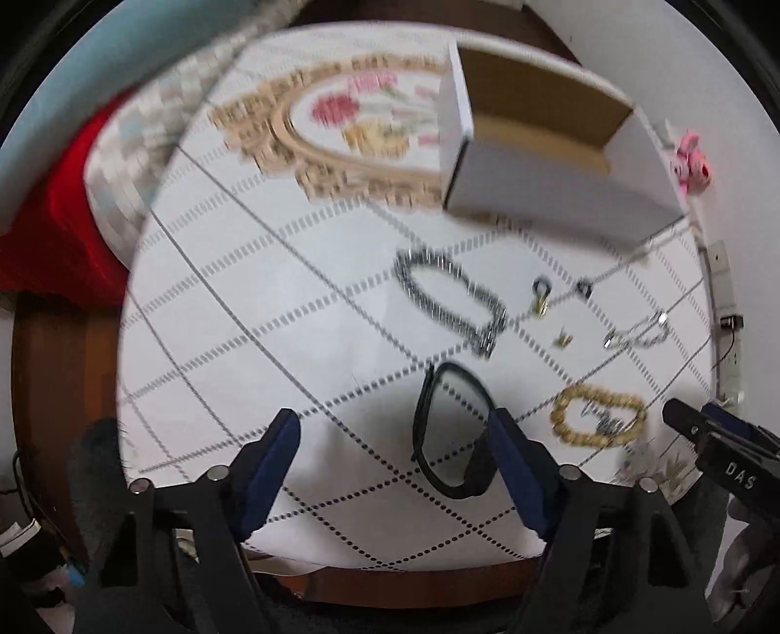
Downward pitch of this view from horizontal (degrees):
79 deg
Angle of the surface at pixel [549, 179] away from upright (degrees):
2 deg
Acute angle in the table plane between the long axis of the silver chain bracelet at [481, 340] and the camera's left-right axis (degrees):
40 deg
